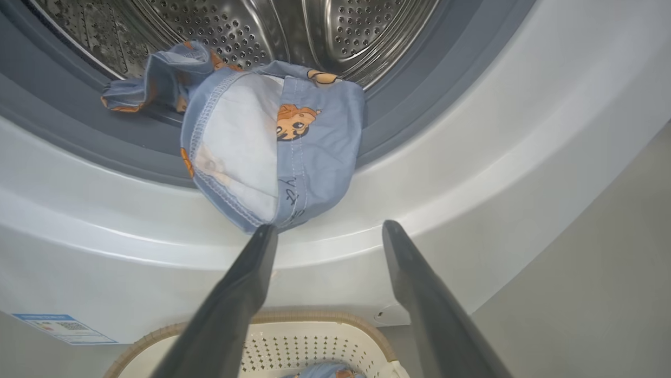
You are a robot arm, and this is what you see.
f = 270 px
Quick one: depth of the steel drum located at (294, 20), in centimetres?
38.3 centimetres.

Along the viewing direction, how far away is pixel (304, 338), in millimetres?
310 millimetres.

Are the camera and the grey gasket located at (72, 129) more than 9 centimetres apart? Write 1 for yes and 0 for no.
1

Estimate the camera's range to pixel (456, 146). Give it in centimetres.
18.0 centimetres.

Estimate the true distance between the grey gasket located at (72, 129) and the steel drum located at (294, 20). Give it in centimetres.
33.1 centimetres.

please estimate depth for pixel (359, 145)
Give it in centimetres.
17.1 centimetres.

